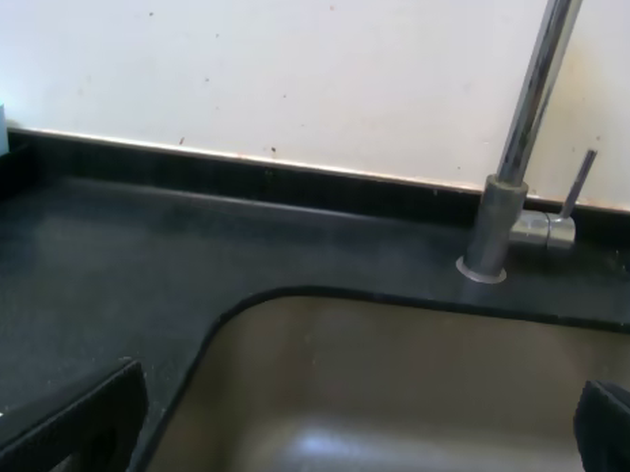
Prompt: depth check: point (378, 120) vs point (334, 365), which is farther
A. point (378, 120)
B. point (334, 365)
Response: A

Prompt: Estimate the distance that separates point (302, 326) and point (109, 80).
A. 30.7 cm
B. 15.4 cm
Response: A

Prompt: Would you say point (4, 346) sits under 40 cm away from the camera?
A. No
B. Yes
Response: B

